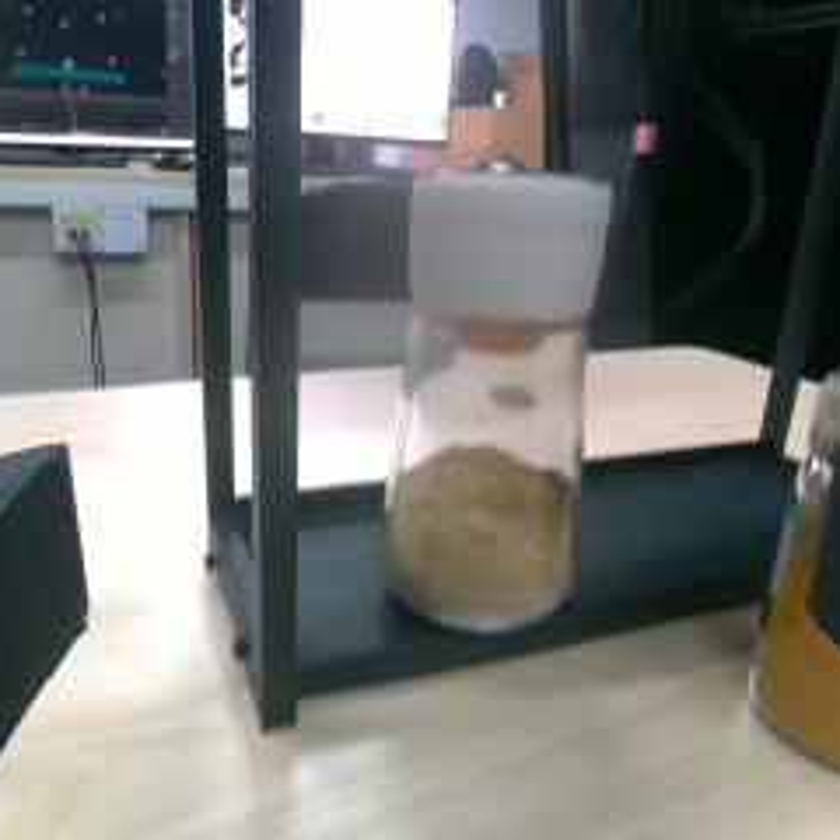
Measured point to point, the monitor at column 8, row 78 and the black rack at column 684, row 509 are 179 cm apart.
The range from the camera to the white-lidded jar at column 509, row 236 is 23 cm.
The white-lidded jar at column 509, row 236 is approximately 6 cm in width.
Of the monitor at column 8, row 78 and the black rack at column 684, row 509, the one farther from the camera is the monitor.
